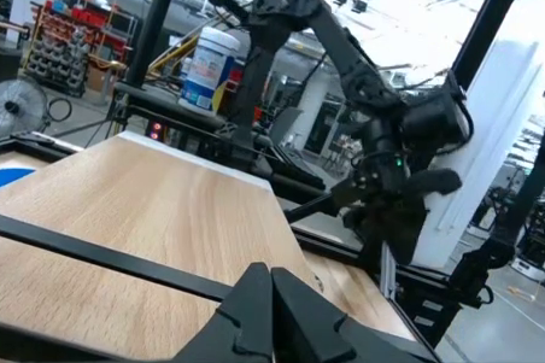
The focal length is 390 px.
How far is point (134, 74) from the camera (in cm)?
119.1
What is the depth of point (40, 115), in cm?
302.0
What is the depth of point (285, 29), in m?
0.693
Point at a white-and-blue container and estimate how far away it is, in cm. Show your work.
Location: (209, 64)
Opposite edges: (190, 65), (227, 78)
Size in the image = √((227 - 190)² + (78 - 65)²) = 39 px
Real size ≈ 10.6 cm
Distance from the camera = focal length · real size / size in the image = 390 · 10.6 / 39 = 106.0 cm
